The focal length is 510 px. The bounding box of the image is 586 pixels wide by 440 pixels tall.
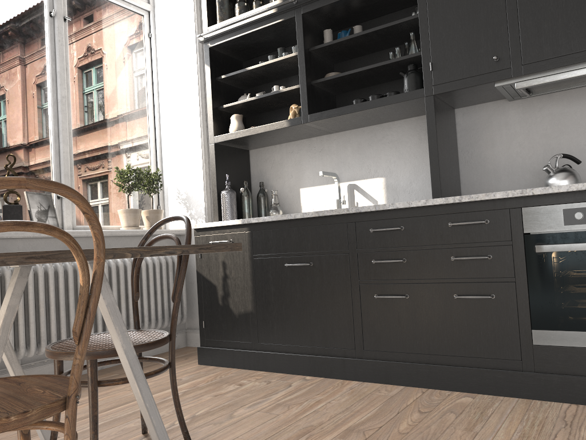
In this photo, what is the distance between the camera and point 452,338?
2.50 metres

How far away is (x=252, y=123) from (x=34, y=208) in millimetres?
1652

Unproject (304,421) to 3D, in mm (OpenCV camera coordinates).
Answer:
(48, 849, 2184)

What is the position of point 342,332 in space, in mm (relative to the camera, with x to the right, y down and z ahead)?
(277, 605, 2839)

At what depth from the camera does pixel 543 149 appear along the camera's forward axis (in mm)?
2826

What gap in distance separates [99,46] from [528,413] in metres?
3.78

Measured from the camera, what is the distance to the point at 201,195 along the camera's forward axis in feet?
13.4

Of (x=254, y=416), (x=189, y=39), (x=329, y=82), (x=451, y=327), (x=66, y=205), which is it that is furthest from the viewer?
(x=189, y=39)

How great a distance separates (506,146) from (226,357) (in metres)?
2.14

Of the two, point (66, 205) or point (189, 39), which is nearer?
point (66, 205)

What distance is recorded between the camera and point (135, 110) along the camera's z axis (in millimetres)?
4204

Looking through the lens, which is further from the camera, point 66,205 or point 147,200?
point 147,200

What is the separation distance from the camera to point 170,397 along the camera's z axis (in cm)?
268

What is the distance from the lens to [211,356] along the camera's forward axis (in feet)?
11.0

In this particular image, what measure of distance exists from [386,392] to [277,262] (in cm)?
100

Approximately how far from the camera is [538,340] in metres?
2.29

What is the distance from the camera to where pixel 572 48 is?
7.84 ft

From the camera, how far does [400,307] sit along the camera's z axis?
2648mm

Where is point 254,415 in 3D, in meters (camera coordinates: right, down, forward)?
(-0.18, 0.87, 2.31)

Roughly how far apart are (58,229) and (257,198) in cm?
271

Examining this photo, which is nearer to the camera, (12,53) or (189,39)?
(12,53)

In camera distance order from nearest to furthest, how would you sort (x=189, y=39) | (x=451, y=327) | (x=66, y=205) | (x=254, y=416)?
(x=254, y=416)
(x=451, y=327)
(x=66, y=205)
(x=189, y=39)

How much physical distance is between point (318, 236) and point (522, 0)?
1.59 meters
